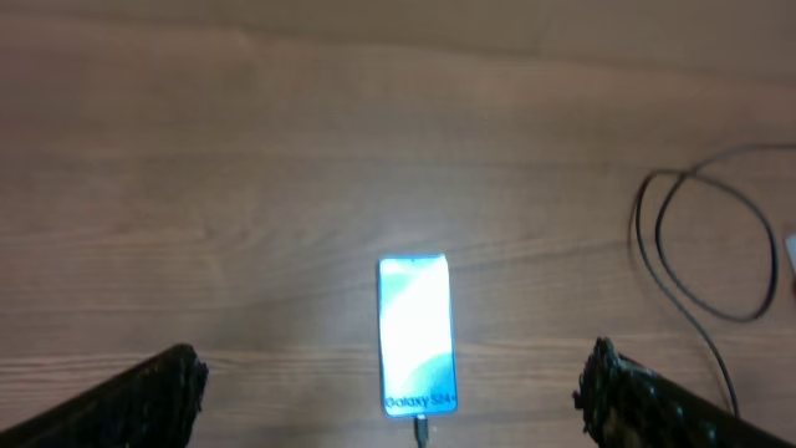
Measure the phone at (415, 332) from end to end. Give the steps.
True size ≈ 15.9 cm
Edges: (411, 255), (420, 414)
Size in pixels = sqrt((420 - 411)^2 + (414 - 255)^2) = 159 px
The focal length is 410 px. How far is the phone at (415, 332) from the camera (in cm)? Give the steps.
Depth = focal length * true size / size in pixels = 410 * 15.9 / 159 = 41.0 cm
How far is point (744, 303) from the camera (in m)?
0.499
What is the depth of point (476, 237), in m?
0.466
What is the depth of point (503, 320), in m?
0.443
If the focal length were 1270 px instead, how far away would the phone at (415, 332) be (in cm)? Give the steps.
Depth = focal length * true size / size in pixels = 1270 * 15.9 / 159 = 127.0 cm
